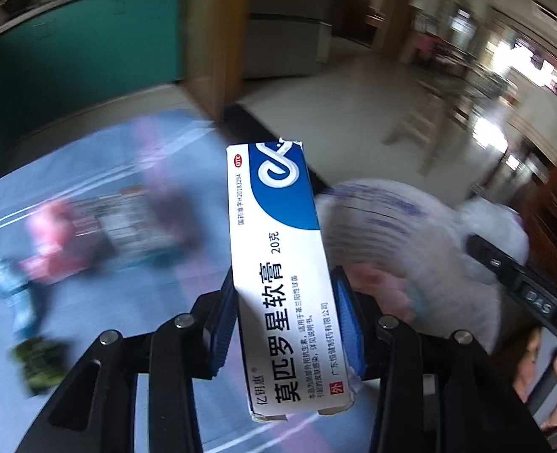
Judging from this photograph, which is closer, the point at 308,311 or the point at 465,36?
the point at 308,311

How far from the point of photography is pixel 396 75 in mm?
2443

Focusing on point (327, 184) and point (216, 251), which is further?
point (327, 184)

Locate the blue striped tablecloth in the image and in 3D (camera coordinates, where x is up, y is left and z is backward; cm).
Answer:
(85, 317), at (-8.0, 16.4, -16.6)

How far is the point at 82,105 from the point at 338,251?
1700mm

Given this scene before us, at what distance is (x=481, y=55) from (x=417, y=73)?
2.667 meters

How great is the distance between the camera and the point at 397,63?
9.749ft

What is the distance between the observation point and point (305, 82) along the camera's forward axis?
5.736 ft

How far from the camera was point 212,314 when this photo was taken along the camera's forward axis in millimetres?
85

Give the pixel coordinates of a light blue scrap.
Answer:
[4, 283]

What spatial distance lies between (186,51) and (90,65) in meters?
0.610

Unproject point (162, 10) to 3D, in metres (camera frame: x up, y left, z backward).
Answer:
(1.234, 0.692, -1.003)

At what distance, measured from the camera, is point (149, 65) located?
1246 millimetres

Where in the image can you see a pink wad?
(49, 241)

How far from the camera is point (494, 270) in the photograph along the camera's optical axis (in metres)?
0.149

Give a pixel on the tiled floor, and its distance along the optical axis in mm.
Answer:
(338, 114), 1476 mm

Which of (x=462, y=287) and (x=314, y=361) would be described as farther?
(x=462, y=287)

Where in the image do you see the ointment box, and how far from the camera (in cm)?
(281,275), 10.5 cm

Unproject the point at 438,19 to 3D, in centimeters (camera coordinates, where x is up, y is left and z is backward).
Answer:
(349.8, -275.1, -271.6)

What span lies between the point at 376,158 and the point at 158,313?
128.0 cm

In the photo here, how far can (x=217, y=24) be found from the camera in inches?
33.73

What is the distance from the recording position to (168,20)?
1.079m
